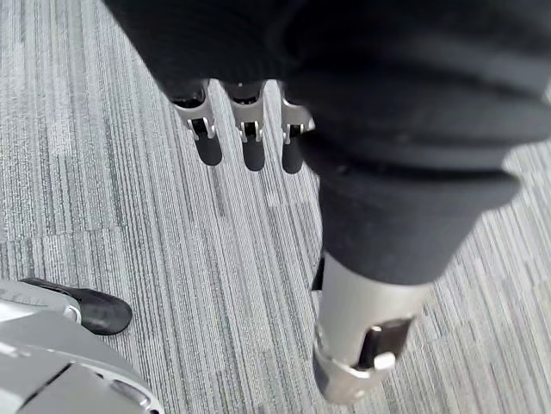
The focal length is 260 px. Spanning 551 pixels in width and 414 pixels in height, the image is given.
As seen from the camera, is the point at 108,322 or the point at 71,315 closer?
the point at 71,315

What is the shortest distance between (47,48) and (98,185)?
0.304 m

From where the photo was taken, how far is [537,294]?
3.474 feet

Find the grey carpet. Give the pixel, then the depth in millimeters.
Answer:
(129, 197), 527 millimeters

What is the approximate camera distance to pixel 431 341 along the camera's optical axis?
77.4 cm

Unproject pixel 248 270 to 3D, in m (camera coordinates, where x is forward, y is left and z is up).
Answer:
(0.597, 0.081, -0.127)

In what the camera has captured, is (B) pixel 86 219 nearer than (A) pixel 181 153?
Yes

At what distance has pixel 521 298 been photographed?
3.295ft

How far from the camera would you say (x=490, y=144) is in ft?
0.133

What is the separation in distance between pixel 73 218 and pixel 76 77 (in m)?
0.296

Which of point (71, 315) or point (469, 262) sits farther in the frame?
point (469, 262)

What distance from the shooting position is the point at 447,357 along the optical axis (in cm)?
78.2

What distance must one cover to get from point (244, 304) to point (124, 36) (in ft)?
2.184

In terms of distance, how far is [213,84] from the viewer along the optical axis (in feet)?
2.176

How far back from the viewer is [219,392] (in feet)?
1.703

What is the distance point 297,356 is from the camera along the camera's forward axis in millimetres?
600

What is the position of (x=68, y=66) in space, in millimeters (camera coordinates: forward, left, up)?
(532, 441, 303)

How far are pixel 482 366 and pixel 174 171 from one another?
1.083 m
